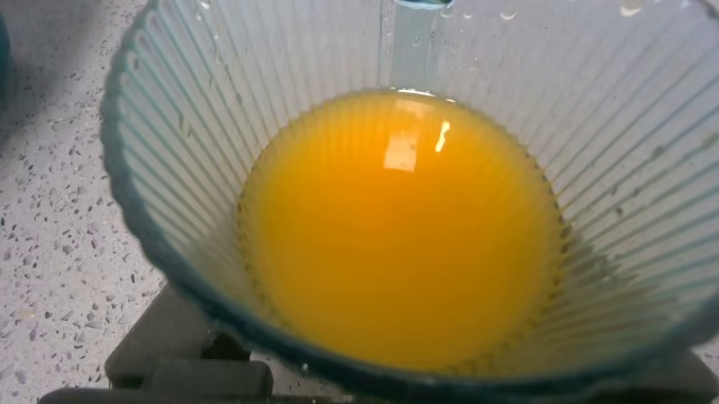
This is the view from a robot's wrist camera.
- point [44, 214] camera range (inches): 6
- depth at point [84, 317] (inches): 5
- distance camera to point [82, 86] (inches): 8
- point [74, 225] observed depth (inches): 6
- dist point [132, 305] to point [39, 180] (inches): 3
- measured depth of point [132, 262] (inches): 6
